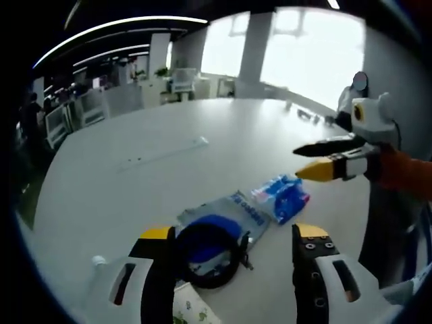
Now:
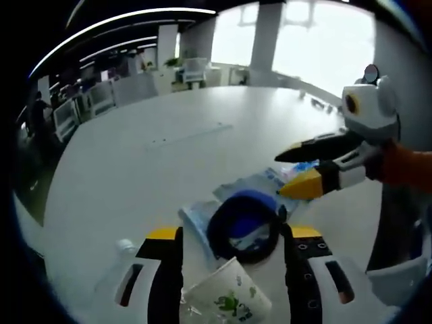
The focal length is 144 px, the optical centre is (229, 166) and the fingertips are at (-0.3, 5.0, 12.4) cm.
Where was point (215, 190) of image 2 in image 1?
[180, 215]
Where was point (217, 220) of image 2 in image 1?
[177, 245]
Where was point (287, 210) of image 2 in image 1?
[250, 238]
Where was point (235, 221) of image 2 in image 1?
[195, 247]
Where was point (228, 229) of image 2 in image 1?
[188, 254]
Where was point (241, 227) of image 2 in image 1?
[201, 253]
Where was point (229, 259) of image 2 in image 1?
[184, 283]
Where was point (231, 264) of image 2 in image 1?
[184, 288]
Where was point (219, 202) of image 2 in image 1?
[181, 226]
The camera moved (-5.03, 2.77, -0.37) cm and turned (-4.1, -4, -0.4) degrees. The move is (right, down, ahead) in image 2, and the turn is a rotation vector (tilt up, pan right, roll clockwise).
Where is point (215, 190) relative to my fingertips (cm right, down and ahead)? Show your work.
Match in image 1: (180, 215)
Lens distortion: too large to triangulate
Depth by eye ≈ 25.9 cm
Right of the camera = (x - centre x) * depth / focal length = (215 - 229) * 25.9 / 144 = -2.5 cm
Down from the camera = (y - centre y) * depth / focal length = (190 - 166) * 25.9 / 144 = 4.3 cm
Offset = (right, down, depth) - fingertips = (-2.5, 4.3, 25.9) - (-0.3, 5.0, 12.4) = (-2.2, -0.7, 13.5) cm
Between the fingers? no
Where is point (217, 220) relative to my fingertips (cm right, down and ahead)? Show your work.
Match in image 1: (177, 245)
Lens distortion: too large to triangulate
Depth by eye ≈ 20.8 cm
Right of the camera ≈ -1.9 cm
Down from the camera ≈ 8.2 cm
Offset = (right, down, depth) - fingertips = (-1.9, 8.2, 20.8) - (-0.3, 5.0, 12.4) = (-1.6, 3.2, 8.4) cm
Between the fingers? no
